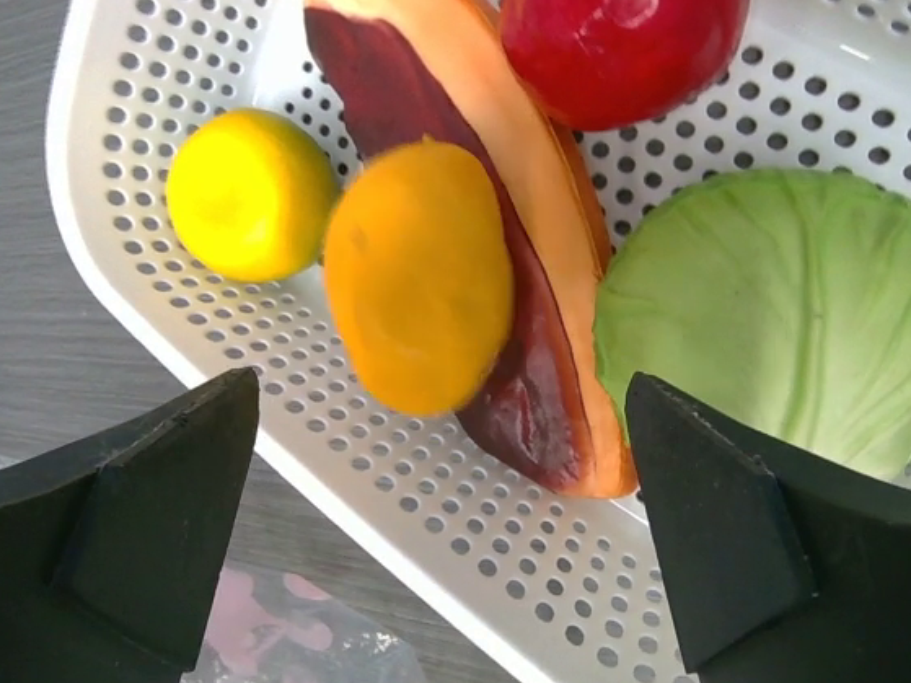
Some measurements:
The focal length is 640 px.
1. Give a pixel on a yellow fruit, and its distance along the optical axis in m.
x=250, y=193, 0.25 m
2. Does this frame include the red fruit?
Yes.
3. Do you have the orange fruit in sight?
Yes.
